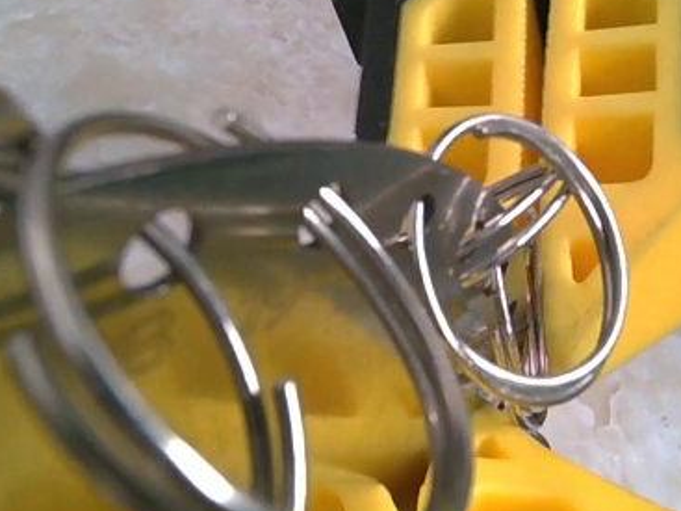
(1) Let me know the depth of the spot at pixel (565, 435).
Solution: 38.2 cm
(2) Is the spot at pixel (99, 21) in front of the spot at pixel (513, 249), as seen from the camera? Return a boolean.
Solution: False
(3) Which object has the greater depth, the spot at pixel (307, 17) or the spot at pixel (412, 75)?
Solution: The spot at pixel (307, 17)
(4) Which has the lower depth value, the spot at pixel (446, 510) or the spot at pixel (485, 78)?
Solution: The spot at pixel (446, 510)
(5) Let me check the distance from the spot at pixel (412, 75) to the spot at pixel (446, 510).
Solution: 6.4 cm
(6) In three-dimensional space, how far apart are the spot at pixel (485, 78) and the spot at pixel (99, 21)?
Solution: 48.4 cm
